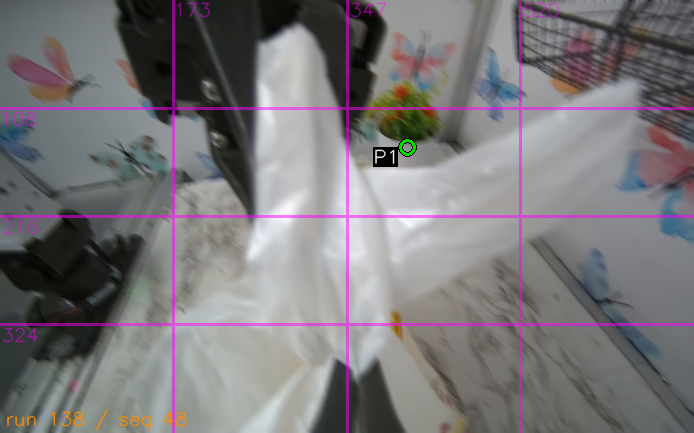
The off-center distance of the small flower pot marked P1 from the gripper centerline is 10.5 centimeters to the right.
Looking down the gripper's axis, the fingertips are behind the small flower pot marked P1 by 39.4 centimeters.
